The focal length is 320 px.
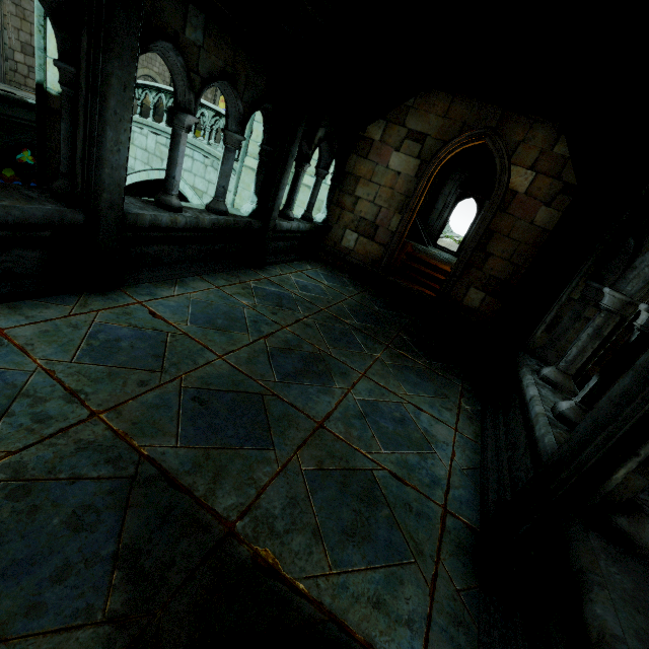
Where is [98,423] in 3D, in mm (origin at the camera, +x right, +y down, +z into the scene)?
(-1715, 752, 2467)

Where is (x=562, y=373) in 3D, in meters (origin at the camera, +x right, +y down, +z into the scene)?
(2.85, 0.59, 3.89)

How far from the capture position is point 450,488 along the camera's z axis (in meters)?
3.21

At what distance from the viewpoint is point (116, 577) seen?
5.69ft

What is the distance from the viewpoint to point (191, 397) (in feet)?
9.95

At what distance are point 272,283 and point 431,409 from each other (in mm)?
3690

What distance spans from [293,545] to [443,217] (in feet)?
48.8

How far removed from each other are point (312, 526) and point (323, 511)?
0.16 metres

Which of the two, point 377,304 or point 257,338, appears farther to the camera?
point 377,304

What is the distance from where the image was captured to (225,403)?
123 inches

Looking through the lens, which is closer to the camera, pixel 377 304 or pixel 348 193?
pixel 377 304

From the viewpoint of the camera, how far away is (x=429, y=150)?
25.6ft

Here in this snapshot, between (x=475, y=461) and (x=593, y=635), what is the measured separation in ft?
7.61

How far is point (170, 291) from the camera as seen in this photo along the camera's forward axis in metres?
4.62

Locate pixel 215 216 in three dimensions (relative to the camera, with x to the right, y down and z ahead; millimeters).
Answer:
(-1775, -1759, 5285)

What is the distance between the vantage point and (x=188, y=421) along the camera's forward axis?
9.12 ft

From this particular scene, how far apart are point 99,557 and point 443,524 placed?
8.27ft

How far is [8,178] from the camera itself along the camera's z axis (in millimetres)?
16688

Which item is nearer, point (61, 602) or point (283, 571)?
point (61, 602)

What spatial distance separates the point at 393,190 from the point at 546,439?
713 centimetres

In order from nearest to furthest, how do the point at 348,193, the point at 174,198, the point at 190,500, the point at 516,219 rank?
the point at 190,500, the point at 174,198, the point at 516,219, the point at 348,193

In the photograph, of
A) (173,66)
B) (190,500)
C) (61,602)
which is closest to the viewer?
(61,602)

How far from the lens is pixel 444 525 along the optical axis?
9.17 ft
